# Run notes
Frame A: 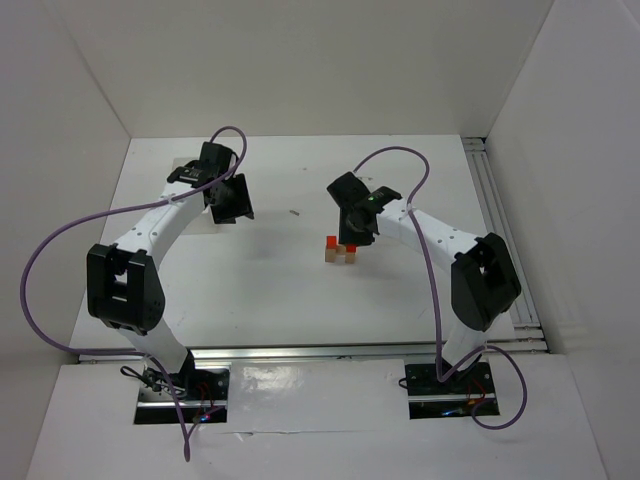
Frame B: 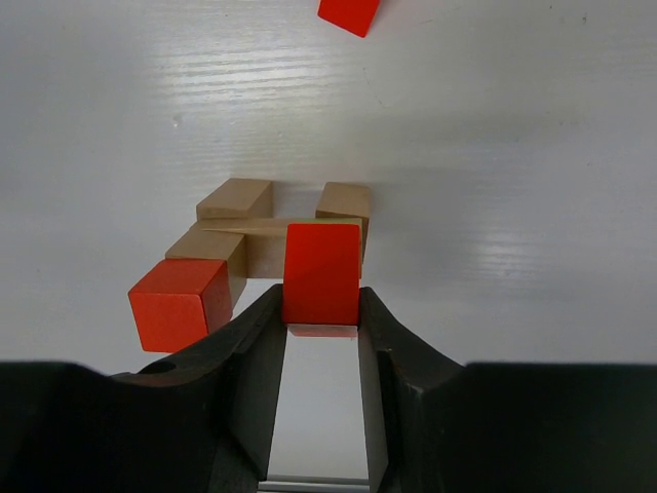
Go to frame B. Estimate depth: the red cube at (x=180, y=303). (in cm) 12.9 centimeters
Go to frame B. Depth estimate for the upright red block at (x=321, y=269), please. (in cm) 13.3 centimeters
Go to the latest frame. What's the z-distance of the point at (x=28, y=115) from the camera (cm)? 22.1 centimeters
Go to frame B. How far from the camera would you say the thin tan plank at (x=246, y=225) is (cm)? 17.3 centimeters
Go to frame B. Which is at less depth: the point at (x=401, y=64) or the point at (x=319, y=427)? the point at (x=401, y=64)
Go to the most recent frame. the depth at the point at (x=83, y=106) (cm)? 21.7 centimeters
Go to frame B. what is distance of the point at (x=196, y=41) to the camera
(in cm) 20.0 centimeters
